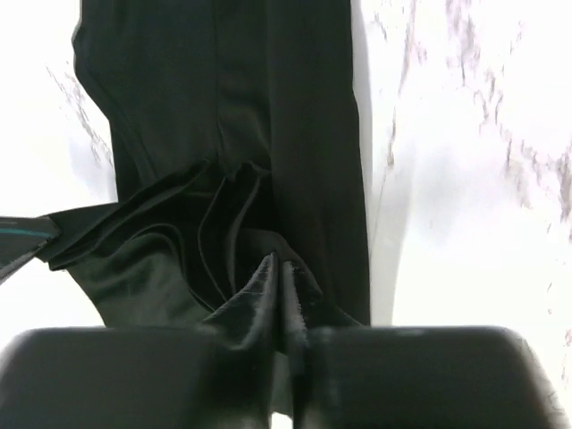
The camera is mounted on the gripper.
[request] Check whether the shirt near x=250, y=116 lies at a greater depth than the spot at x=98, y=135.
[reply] no
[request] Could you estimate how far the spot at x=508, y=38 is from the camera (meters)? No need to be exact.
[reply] 0.15
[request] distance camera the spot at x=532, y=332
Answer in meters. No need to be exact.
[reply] 0.17
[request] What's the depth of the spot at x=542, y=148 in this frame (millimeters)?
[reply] 152
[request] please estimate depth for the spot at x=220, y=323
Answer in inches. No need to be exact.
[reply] 3
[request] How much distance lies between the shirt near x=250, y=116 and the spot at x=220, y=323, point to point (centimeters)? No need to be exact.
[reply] 15
